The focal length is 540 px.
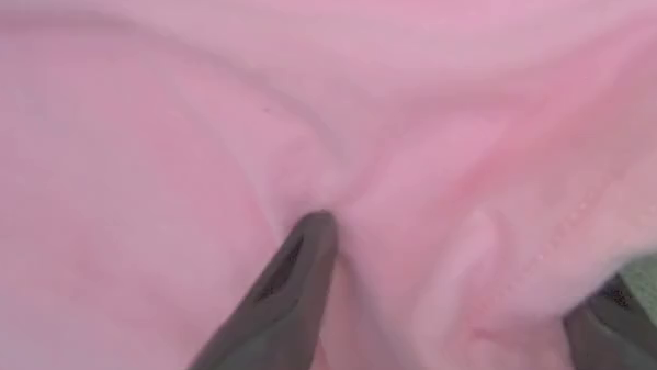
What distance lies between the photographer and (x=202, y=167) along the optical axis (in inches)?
4.40

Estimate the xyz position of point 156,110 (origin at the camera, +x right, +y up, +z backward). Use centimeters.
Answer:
(-3.4, 1.5, -11.6)

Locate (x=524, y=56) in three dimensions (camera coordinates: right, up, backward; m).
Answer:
(0.033, 0.021, -0.087)

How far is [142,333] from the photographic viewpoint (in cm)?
11.6

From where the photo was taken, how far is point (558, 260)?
0.259 feet

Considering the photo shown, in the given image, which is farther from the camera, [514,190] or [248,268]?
[248,268]

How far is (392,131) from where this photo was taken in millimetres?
96

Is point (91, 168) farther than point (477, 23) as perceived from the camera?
Yes

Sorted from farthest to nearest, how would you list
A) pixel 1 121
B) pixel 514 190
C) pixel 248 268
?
pixel 1 121
pixel 248 268
pixel 514 190

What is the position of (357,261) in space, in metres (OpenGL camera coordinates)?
(0.005, -0.014, -0.096)

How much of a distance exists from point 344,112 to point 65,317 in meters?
0.075

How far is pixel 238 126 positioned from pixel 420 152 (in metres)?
0.037

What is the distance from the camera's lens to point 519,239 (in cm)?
8.2

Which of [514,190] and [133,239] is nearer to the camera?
[514,190]

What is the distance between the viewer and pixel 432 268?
3.50 inches

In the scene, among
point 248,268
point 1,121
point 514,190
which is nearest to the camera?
point 514,190

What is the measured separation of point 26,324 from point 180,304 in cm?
3.8

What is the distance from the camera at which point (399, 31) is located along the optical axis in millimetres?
93

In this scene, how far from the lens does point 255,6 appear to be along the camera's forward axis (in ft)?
0.345

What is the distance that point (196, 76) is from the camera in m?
0.112

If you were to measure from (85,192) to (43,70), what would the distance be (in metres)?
0.029
